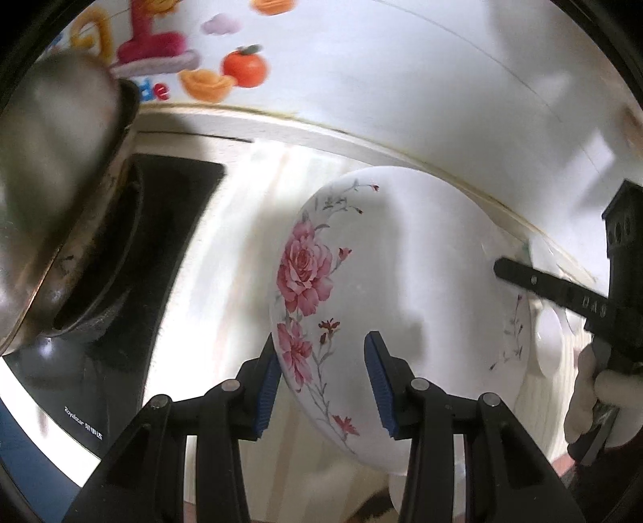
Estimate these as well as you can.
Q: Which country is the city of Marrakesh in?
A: Morocco
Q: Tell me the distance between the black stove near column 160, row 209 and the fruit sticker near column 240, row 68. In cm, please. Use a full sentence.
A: The distance of the black stove near column 160, row 209 from the fruit sticker near column 240, row 68 is about 21.5 centimetres.
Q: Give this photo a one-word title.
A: Kitchen
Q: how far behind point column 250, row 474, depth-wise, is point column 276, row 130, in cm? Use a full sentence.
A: The distance from the camera to point column 276, row 130 exceeds that to point column 250, row 474 by 13.3 centimetres.
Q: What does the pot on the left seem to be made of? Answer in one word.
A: Metal
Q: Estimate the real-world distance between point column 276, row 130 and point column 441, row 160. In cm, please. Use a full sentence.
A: The distance from point column 276, row 130 to point column 441, row 160 is 25.2 centimetres.
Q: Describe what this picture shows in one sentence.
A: A black two-fingered gripper reaches toward a white plate with pink flowers on a countertop, beside a black cooktop holding a metal pot, while a gloved hand with another black device is at the right.
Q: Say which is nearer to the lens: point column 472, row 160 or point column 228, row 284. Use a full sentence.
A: Of point column 472, row 160 and point column 228, row 284, the lower depth value goes to point column 228, row 284.
